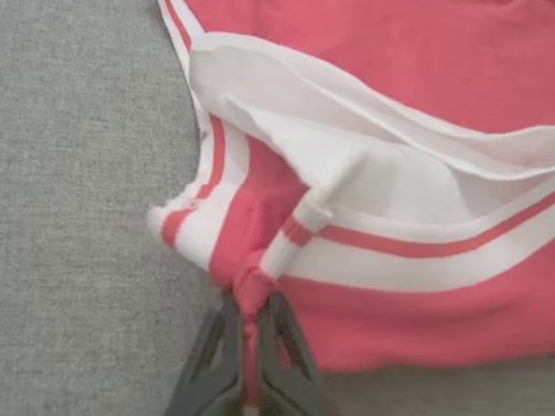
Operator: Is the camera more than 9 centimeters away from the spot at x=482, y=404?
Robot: yes
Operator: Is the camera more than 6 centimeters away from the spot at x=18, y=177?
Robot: yes
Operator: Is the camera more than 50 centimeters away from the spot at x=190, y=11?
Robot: no
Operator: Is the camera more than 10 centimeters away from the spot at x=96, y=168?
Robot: yes
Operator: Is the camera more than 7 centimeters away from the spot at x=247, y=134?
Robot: yes
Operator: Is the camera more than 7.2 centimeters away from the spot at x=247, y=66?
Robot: yes
